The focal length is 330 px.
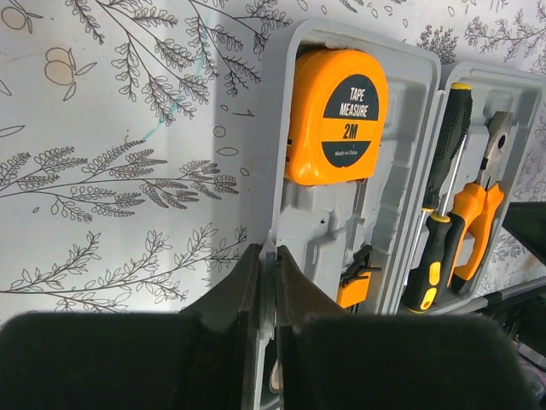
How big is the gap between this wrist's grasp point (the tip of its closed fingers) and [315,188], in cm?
3.9

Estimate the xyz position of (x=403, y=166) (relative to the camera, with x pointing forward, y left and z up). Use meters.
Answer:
(0.209, -0.081, 0.027)

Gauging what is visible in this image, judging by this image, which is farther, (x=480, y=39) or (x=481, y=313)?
(x=481, y=313)

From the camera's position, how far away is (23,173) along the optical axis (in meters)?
0.13

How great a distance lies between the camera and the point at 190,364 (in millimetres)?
33

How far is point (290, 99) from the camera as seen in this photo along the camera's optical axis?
0.406 ft

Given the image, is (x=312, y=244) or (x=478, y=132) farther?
(x=478, y=132)

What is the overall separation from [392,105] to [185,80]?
4.68 inches

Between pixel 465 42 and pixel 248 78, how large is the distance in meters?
0.16

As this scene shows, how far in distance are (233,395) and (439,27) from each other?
238 mm

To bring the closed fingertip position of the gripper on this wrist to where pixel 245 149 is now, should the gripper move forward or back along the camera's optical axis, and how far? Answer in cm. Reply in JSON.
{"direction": "forward", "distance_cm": 2.6}

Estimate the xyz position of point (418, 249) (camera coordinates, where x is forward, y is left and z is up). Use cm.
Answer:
(24.7, -10.8, -3.0)

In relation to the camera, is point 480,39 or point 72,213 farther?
point 480,39

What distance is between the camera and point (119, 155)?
0.15 m

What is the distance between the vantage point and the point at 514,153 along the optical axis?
10.69 inches

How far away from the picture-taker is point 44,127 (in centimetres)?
13.0

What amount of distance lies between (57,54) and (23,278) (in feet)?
0.32

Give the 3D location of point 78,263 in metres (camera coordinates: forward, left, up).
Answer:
(0.155, 0.092, -0.025)

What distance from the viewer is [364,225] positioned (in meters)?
0.21

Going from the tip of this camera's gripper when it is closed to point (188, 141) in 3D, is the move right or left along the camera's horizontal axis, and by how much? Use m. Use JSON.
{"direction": "left", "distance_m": 0.038}

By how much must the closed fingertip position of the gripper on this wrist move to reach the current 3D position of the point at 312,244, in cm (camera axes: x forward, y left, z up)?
(3.4, -2.5, -0.1)

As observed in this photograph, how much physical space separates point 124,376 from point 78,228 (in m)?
0.14

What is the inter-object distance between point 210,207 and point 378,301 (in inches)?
5.72

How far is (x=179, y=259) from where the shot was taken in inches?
7.05

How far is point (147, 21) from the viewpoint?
134 mm

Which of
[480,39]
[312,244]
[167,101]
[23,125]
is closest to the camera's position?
[23,125]

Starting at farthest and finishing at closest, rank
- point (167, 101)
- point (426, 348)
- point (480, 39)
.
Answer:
point (480, 39), point (167, 101), point (426, 348)
